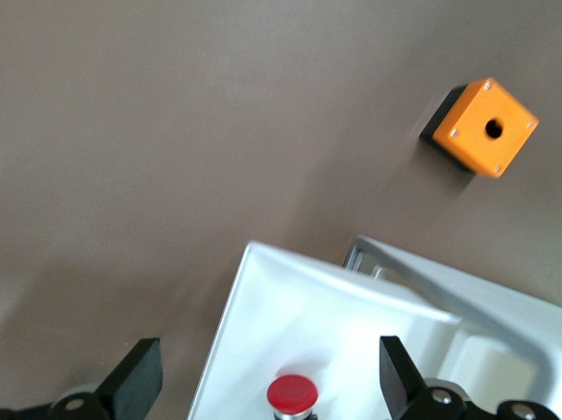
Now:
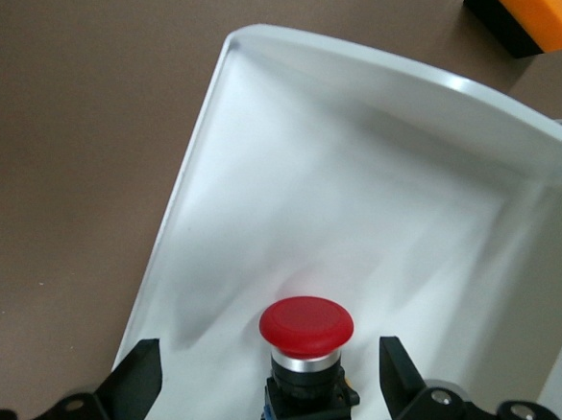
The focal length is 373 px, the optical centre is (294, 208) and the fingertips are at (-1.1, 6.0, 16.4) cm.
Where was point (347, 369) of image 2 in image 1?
[320, 416]
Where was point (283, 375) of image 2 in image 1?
out of view
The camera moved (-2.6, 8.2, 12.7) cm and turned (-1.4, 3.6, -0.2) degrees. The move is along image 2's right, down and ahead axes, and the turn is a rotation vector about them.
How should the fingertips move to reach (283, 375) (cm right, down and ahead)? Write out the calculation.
Same point in image 1: out of view, so can't triangulate
Estimated depth ~ 15.3 cm
Right of the camera = (x - centre x) * depth / focal length = (283 - 294) * 15.3 / 373 = -0.5 cm
Down from the camera = (y - centre y) * depth / focal length = (375 - 208) * 15.3 / 373 = 6.9 cm
Offset = (right, down, depth) - fingertips = (-0.5, 6.9, 15.3) - (-1.1, 6.0, 16.4) = (0.6, 0.9, -1.1) cm
Would the fingertips close on that exact spot? yes
